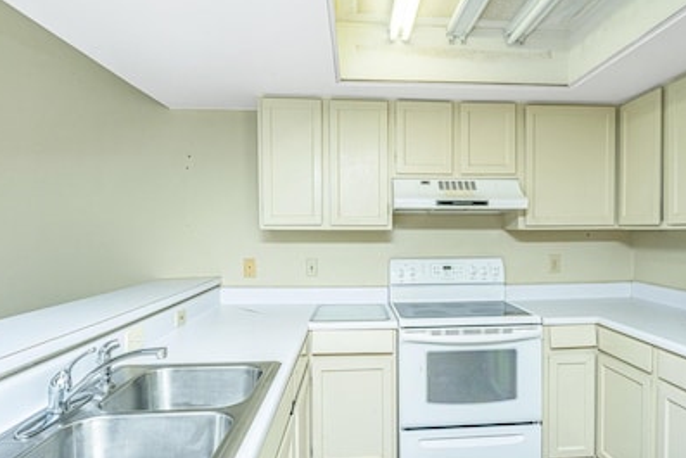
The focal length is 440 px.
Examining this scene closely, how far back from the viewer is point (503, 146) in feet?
8.53

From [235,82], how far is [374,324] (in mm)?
1476

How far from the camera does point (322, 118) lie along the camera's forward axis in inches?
103

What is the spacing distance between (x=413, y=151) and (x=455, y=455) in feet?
5.61

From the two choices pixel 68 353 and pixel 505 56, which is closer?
pixel 68 353

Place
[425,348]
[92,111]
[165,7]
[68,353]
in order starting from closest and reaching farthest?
[68,353] → [165,7] → [425,348] → [92,111]

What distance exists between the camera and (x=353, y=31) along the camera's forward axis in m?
2.39

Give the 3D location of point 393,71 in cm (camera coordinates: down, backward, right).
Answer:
(-85, -241, 29)

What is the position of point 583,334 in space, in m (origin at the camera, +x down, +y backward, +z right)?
(0.59, -2.28, 1.34)

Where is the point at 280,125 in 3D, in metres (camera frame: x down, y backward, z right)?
(-0.59, -2.62, -0.34)

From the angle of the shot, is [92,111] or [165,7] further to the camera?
[92,111]

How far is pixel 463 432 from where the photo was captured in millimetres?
2236

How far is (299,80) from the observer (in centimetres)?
236

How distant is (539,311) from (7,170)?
2761 millimetres

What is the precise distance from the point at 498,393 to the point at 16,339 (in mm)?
2045

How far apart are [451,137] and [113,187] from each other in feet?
6.74

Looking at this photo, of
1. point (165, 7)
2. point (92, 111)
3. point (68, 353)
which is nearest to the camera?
point (68, 353)

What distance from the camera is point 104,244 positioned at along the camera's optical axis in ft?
9.04

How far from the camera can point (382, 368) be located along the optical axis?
91.7 inches

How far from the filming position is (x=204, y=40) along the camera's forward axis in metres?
1.94

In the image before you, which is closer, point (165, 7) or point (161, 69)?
point (165, 7)

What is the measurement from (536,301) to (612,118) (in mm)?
1247

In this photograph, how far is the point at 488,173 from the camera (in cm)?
259
